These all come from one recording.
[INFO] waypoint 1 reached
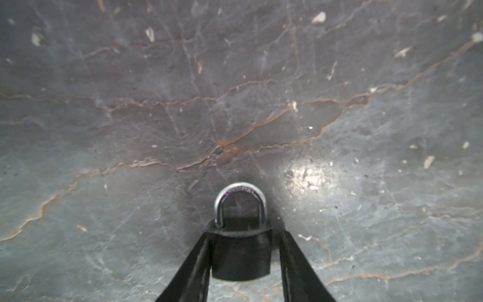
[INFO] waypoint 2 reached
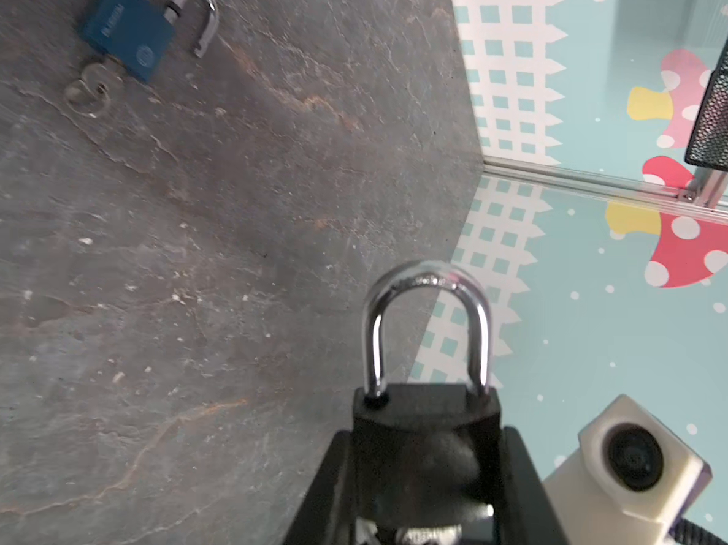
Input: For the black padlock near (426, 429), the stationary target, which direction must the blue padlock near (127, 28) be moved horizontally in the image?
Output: right
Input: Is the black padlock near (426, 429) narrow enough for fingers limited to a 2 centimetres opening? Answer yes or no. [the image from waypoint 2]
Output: no
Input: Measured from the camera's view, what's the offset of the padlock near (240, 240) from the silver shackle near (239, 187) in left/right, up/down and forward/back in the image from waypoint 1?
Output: right by 0.1 centimetres, down by 2.3 centimetres, back by 0.6 centimetres
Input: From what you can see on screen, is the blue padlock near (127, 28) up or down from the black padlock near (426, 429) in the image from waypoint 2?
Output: up
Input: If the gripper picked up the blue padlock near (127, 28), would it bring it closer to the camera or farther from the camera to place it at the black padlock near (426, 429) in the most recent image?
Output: closer
